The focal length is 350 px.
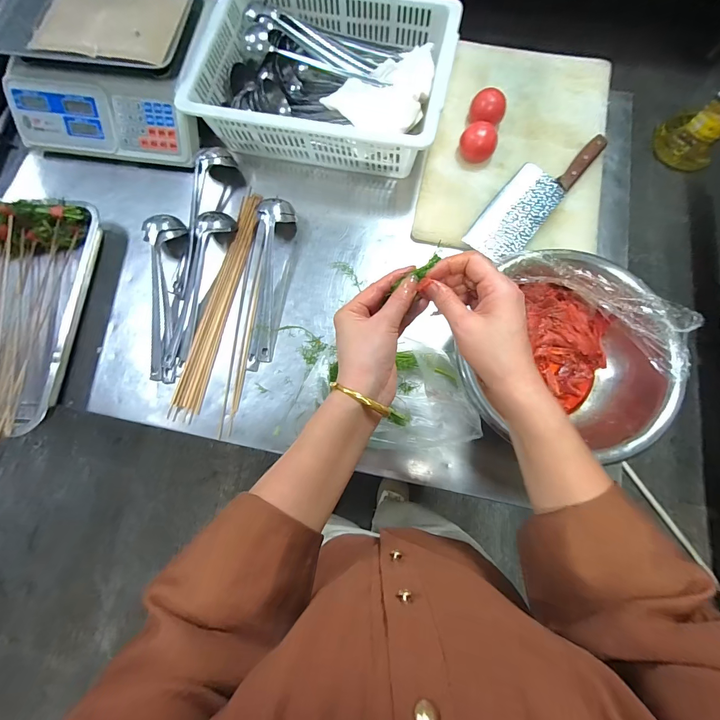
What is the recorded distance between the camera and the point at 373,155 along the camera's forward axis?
1.887 feet

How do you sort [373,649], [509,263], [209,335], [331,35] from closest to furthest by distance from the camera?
1. [373,649]
2. [509,263]
3. [209,335]
4. [331,35]

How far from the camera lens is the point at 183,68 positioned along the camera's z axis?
0.560 metres

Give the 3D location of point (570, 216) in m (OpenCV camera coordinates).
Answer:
(0.361, -0.247, 0.577)

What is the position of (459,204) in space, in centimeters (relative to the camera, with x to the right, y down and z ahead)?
(17.4, -27.3, 59.1)

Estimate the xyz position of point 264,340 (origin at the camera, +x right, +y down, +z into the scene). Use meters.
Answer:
(-0.157, -0.034, 0.573)

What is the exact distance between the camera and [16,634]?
123.3cm

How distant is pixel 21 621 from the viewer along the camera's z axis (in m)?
1.248

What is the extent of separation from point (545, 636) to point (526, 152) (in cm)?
70.0

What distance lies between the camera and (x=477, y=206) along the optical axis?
1.930 ft

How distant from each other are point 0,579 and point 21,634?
0.650 ft

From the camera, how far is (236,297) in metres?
0.584

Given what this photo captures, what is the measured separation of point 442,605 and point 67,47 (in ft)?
3.052

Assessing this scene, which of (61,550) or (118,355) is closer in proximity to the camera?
(118,355)

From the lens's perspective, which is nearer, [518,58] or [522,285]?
[522,285]

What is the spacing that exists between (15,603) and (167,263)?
144.7 centimetres

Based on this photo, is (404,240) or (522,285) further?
(404,240)

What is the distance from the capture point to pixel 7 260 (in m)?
0.589

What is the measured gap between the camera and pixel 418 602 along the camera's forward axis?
0.249m

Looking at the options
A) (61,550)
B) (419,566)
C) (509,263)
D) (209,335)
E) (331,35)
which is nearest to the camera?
(419,566)

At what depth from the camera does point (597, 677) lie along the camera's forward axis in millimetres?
196

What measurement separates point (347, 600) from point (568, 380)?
0.451 meters

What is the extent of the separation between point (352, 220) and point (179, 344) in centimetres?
36.3
